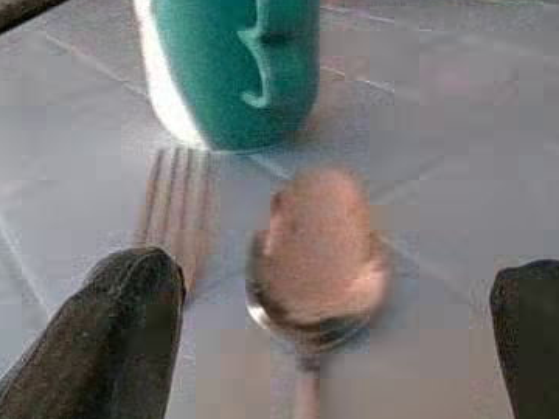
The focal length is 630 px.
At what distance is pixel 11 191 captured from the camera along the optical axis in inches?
10.37

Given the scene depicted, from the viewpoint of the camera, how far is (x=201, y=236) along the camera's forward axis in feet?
0.72

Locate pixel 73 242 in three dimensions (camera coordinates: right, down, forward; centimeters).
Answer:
(-7.3, 1.2, 22.3)

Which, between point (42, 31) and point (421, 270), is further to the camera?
point (42, 31)

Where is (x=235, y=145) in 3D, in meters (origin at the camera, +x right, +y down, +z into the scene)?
(-0.019, -0.028, 0.275)

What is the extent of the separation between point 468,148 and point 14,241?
0.19 m

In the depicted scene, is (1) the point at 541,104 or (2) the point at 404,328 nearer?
(2) the point at 404,328

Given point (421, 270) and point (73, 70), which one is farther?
point (73, 70)

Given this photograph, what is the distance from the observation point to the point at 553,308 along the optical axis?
0.274 feet

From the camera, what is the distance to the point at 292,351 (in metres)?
0.17

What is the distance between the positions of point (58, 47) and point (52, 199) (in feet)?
0.91

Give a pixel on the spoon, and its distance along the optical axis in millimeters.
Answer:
(309, 270), 180 millimeters

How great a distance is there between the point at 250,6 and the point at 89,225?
0.10m

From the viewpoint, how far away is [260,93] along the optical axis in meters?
0.25

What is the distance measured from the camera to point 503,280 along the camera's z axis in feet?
0.33

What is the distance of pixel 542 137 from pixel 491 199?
0.07 m

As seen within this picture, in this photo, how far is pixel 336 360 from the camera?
0.534 ft

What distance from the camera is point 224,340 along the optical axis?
0.17 meters
